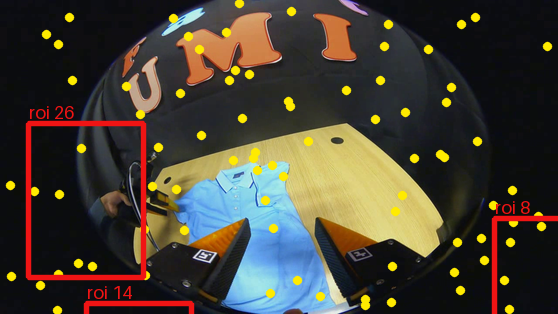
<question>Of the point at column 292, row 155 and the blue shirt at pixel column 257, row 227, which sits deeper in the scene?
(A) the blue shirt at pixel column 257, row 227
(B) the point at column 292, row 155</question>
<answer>B</answer>
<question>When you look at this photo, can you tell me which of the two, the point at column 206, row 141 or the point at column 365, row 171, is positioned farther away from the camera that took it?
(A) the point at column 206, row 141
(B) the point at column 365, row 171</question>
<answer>A</answer>
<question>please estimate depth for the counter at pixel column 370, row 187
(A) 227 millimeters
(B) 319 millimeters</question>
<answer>B</answer>
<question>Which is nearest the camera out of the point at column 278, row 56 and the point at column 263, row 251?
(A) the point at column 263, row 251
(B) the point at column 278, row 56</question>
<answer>A</answer>
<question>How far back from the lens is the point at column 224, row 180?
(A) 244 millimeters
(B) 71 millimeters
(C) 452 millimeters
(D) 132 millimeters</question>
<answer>C</answer>
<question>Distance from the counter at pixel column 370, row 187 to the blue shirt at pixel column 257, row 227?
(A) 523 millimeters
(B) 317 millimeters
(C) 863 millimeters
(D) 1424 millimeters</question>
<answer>B</answer>
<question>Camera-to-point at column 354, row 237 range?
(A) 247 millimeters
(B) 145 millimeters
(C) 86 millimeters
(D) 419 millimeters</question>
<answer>C</answer>
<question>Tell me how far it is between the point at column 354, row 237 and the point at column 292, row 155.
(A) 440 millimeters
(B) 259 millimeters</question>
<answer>A</answer>
